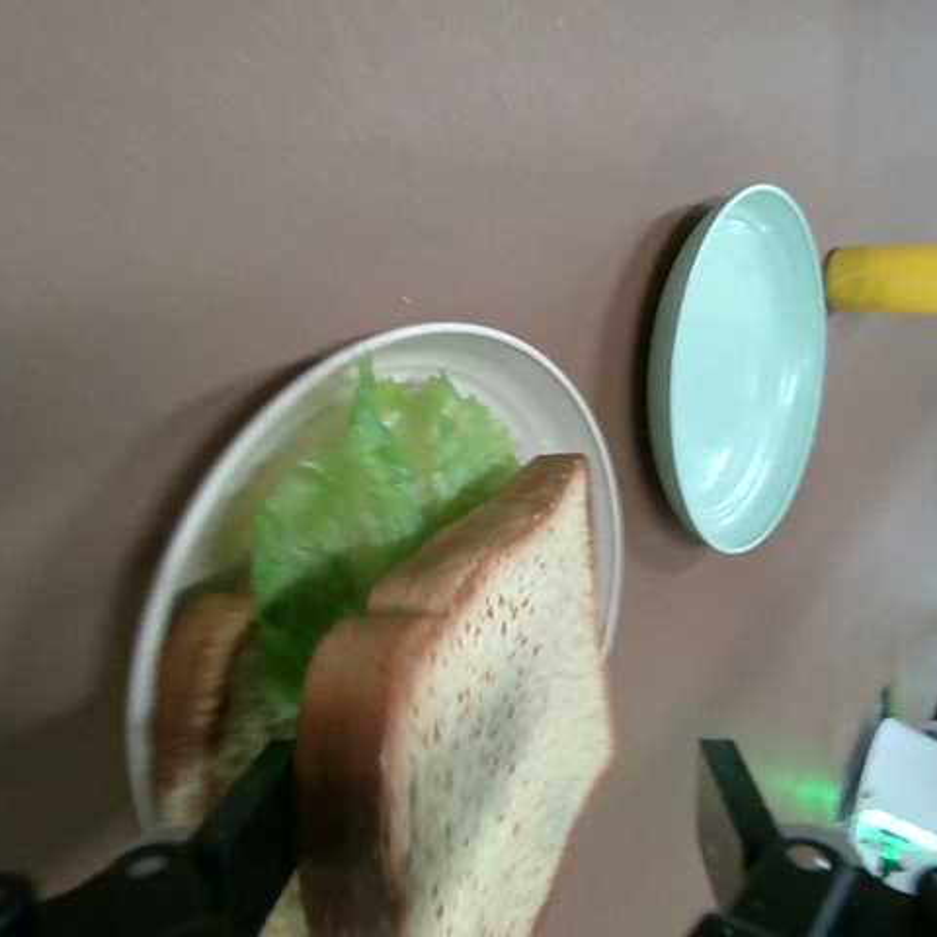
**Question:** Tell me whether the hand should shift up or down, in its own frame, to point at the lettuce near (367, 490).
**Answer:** Up

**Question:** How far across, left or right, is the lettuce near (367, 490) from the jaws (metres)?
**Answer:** Left: 0.036 metres

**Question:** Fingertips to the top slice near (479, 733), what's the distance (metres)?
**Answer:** 0.010 metres

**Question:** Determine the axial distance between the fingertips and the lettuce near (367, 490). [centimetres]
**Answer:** 3.0 centimetres

